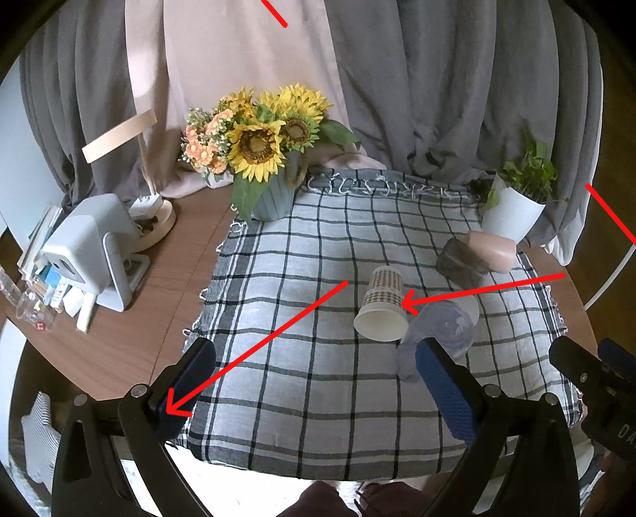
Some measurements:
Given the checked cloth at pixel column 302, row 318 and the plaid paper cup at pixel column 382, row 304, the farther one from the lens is the checked cloth.
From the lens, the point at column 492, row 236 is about 39 cm away.
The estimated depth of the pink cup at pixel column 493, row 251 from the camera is 38 cm.
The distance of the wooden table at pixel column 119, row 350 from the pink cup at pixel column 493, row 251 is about 71 cm.
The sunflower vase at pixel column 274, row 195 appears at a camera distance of 46 cm.
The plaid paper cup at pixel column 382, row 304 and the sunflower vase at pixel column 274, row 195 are 30 cm apart.
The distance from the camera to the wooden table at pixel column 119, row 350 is 31 cm.
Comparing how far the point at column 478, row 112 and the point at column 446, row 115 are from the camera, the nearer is the point at column 478, row 112.
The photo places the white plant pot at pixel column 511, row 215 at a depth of 39 cm.
